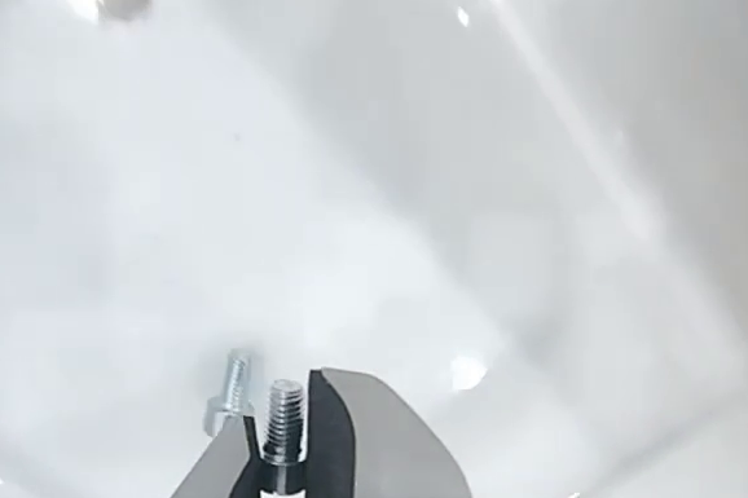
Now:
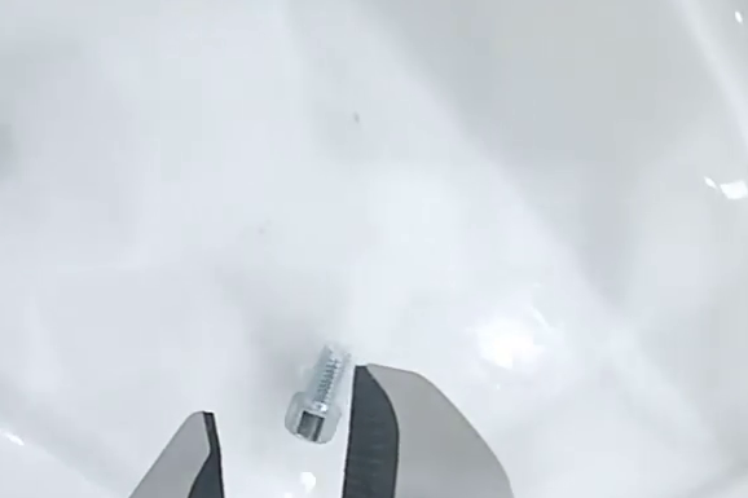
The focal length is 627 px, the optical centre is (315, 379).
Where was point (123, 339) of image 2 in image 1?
[40, 347]
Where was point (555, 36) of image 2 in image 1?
[410, 66]
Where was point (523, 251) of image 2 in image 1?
[402, 260]
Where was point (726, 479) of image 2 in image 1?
[618, 477]
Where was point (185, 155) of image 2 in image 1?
[89, 174]
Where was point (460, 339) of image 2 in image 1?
[353, 344]
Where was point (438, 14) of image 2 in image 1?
[305, 48]
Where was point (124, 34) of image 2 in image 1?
[30, 66]
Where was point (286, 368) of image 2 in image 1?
[194, 373]
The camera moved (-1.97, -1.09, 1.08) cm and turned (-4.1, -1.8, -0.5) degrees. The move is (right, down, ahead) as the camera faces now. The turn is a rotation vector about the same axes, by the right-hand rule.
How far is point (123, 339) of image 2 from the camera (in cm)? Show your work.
In image 1: (40, 347)
Lens distortion: small
With the camera's turn undone = (40, 347) rotated by (4.1, 1.8, 0.5) degrees = (62, 300)
Disparity in x = 62 - 123 = -61 px
Pixels from centre = 62 - 315 = -253 px
Depth = (focal length * move right - pixels from centre * move ahead) / disparity = (627 * (-1.97) - (-253) * 1.08) / (-61) = (-1235.19 - (-273.24)) / (-61) = -961.95 / (-61) = 15.8 cm
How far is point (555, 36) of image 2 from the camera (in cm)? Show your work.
In image 1: (410, 66)
Lens distortion: too large to triangulate
Depth by eye ~ 11.2 cm
